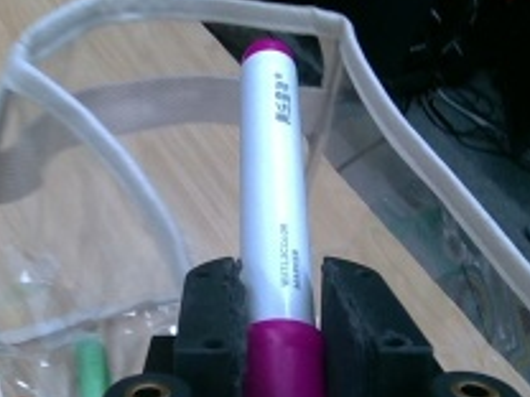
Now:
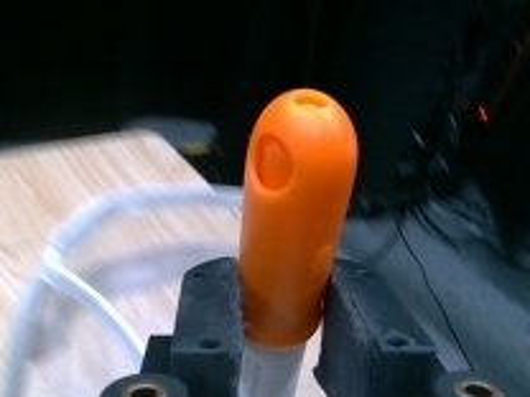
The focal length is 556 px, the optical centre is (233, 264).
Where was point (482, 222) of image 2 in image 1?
[490, 117]
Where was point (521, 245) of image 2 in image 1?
[527, 144]
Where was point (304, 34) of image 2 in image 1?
out of view
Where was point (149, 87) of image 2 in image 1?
out of view
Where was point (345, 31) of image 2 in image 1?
out of view
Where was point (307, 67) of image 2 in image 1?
out of view
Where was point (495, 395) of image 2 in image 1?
on the gripper
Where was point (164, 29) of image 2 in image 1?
out of view
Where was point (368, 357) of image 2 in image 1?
on the gripper
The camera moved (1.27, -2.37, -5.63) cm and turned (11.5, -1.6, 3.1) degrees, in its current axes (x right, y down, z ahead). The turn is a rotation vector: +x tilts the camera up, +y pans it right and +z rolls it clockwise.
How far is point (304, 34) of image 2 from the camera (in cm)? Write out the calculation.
In image 1: out of view, so can't triangulate
Depth by eye ~ 152.1 cm
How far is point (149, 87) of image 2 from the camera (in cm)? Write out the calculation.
In image 1: out of view, so can't triangulate
Depth by eye ~ 158.5 cm
